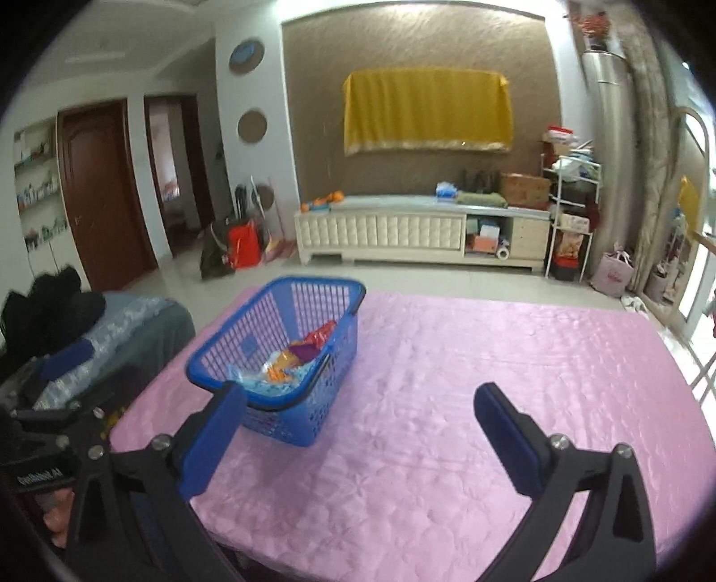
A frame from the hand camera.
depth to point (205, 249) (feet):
6.0
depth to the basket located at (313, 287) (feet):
1.5
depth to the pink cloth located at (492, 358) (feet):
1.4
